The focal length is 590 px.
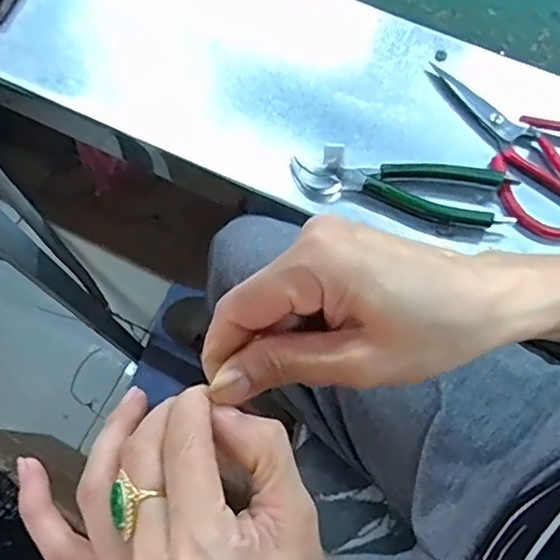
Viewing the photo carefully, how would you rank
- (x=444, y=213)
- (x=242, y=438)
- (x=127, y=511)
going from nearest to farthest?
(x=127, y=511)
(x=242, y=438)
(x=444, y=213)

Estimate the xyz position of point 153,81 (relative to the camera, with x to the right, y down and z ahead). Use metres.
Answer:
(-0.122, -0.192, 0.568)

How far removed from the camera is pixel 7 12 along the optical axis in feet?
1.975

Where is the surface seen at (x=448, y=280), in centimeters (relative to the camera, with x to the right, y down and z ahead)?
(6.4, 0.0, 22.2)

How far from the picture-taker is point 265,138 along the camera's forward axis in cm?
54.6

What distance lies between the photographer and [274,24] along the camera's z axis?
0.576 m

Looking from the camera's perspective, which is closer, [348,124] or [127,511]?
[127,511]

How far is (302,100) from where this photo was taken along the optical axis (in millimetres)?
557

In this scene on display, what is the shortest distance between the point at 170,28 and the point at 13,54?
0.156 metres

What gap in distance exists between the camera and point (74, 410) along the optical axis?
125.1cm

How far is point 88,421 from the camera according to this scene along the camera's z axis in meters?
1.243

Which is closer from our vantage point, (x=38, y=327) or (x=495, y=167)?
(x=495, y=167)

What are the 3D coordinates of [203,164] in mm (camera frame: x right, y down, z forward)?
(-70, -106, 539)

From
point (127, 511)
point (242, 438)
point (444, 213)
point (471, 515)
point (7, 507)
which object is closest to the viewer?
point (127, 511)

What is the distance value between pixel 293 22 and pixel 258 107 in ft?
0.311

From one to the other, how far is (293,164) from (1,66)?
300 mm

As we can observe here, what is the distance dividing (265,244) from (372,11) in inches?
10.47

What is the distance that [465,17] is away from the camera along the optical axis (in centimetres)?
62.9

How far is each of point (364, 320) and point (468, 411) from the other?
0.293m

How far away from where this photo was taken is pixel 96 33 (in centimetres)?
58.8

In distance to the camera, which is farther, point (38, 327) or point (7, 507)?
point (38, 327)

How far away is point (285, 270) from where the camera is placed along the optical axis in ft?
0.711

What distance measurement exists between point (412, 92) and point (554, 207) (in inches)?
6.54
